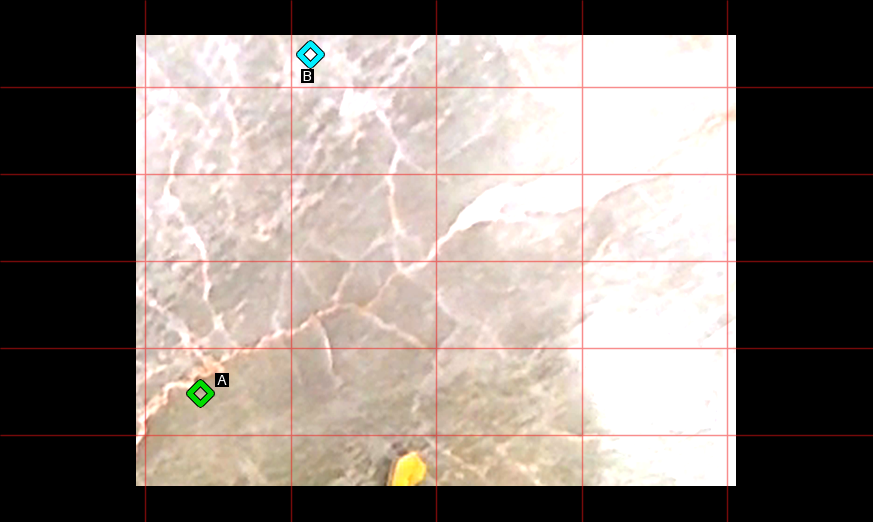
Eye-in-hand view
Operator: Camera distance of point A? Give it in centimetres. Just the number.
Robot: 8.2
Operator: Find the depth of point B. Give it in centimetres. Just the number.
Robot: 7.7
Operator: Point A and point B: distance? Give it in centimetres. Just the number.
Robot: 4.0
